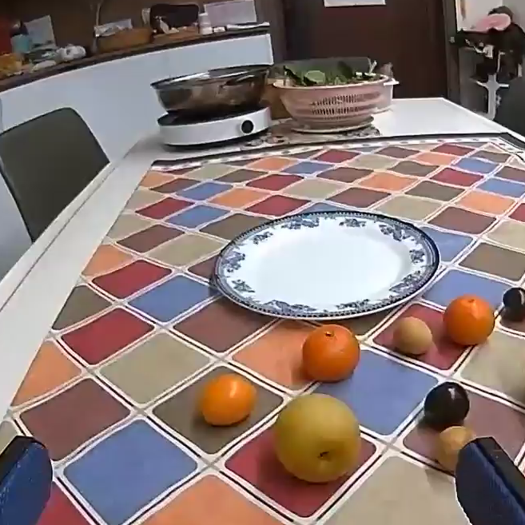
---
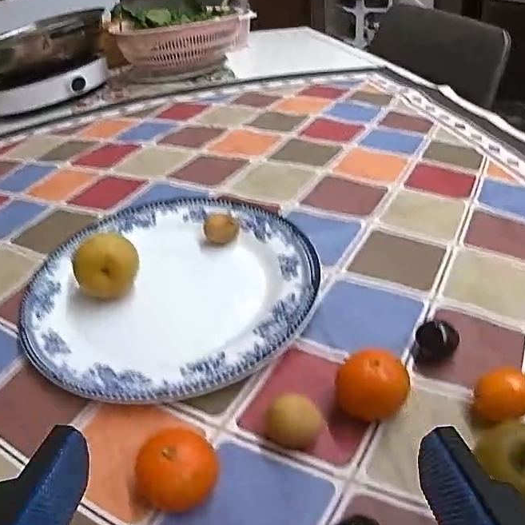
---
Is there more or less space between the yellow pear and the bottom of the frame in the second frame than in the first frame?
more
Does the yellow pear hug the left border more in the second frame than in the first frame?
yes
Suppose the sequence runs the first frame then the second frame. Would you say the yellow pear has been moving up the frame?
yes
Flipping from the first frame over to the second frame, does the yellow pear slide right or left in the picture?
left
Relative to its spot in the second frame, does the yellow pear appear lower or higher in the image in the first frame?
lower
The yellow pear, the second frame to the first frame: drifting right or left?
right
